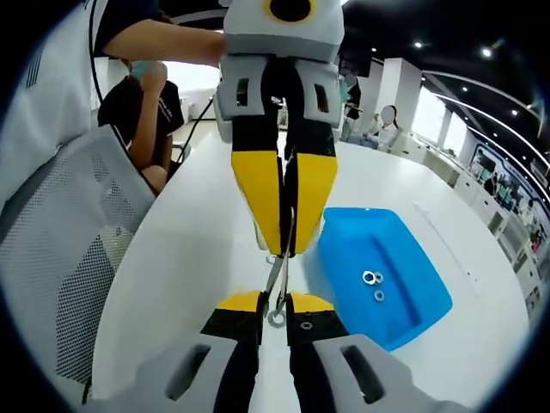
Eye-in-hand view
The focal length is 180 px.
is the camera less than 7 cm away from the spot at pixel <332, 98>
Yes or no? no
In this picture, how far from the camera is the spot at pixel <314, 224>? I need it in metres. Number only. 0.079
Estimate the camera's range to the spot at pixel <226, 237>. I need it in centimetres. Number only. 22.3
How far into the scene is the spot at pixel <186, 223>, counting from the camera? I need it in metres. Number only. 0.231
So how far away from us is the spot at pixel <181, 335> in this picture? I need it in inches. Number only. 4.6
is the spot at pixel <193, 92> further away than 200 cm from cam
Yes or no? yes
